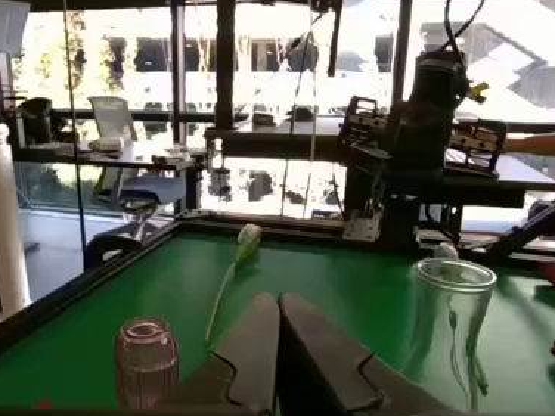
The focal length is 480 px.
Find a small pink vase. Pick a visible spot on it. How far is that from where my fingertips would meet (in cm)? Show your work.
Where the fingertips would meet: pixel (277, 313), depth ~ 11.0 cm
Small pink vase: pixel (146, 362), depth ~ 31.5 cm
Ahead = object depth - fingertip depth = 31.5 - 11.0 = 20.5 cm
Right of the fingertips ~ -6.7 cm
Down from the fingertips ~ 6.8 cm
Total distance = sqrt(ahead**2 + right**2 + down**2) = sqrt(20.5**2 + (-6.7)**2 + 6.8**2) = 22.6 cm
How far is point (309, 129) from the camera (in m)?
1.159
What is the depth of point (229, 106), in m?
1.197
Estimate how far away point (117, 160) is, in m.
2.145
